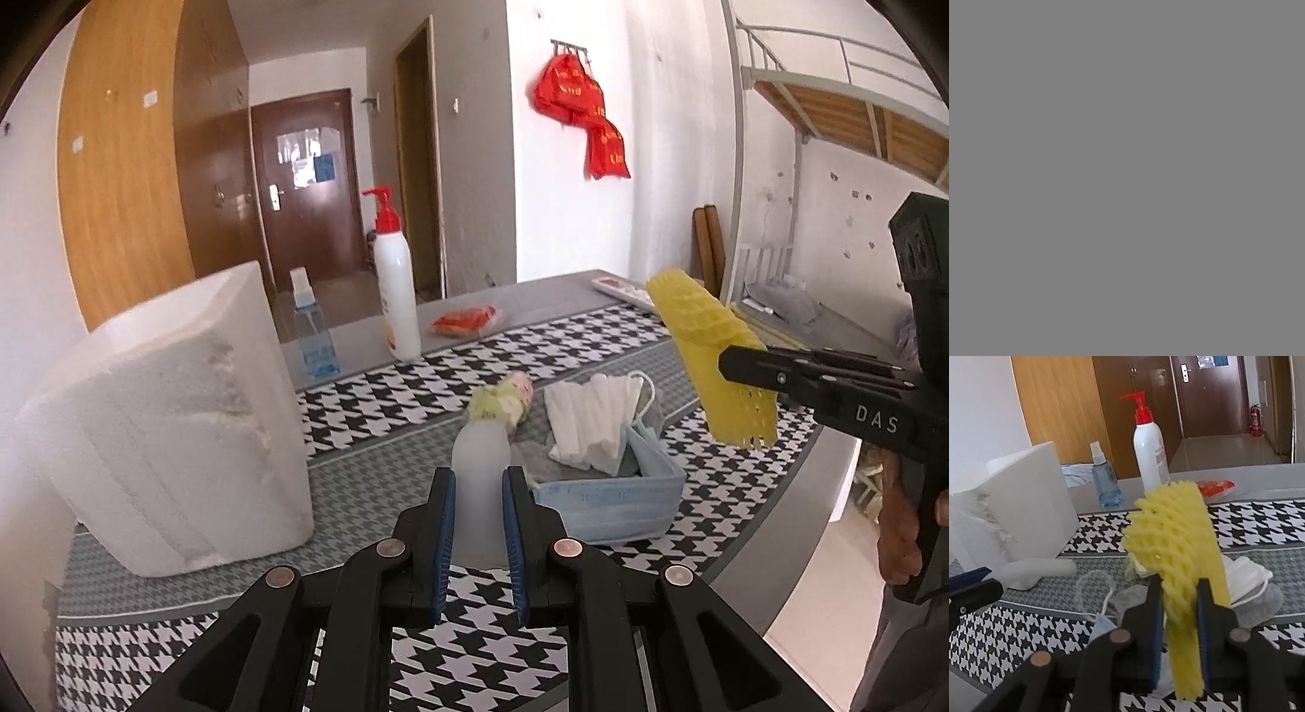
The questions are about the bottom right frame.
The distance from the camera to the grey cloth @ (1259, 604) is 8.3 inches.
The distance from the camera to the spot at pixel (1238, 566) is 9.8 inches.
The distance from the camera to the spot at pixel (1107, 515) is 18.8 inches.
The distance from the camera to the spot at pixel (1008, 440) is 56.4 inches.
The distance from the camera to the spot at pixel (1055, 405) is 56.0 inches.
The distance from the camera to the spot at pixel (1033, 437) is 63.0 inches.
